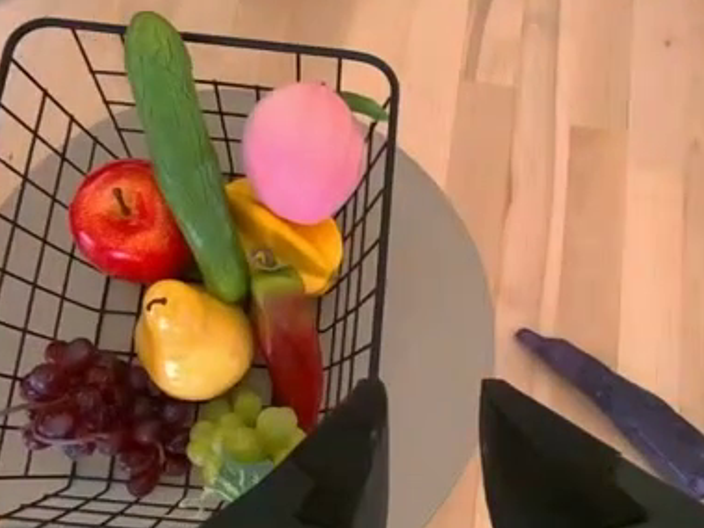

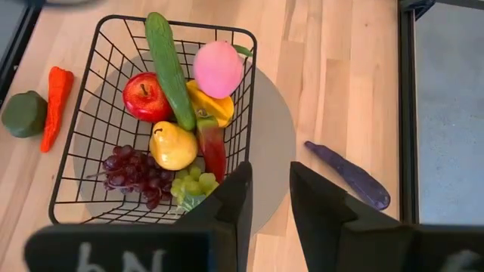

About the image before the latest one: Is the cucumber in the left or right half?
Left.
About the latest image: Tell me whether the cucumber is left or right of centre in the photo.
Left.
